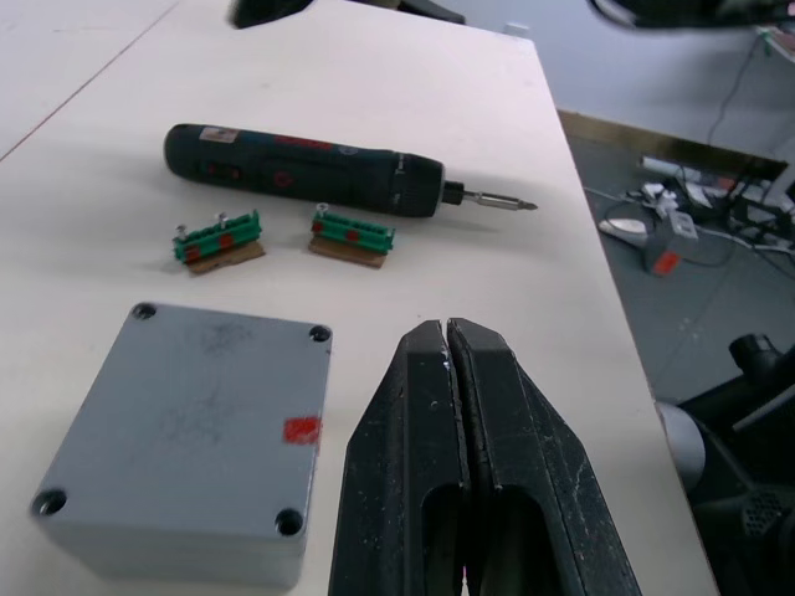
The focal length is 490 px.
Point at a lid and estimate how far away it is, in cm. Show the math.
Location: (198, 424)
Opposite edges: (80, 411), (315, 441)
Size in the image = sqrt((315 - 80)^2 + (441 - 411)^2) = 237 px
True size ≈ 6.8 cm
Depth = focal length * true size / size in the image = 490 * 6.8 / 237 = 14.1 cm
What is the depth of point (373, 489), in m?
0.06
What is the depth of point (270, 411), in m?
0.15
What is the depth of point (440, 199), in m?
0.30
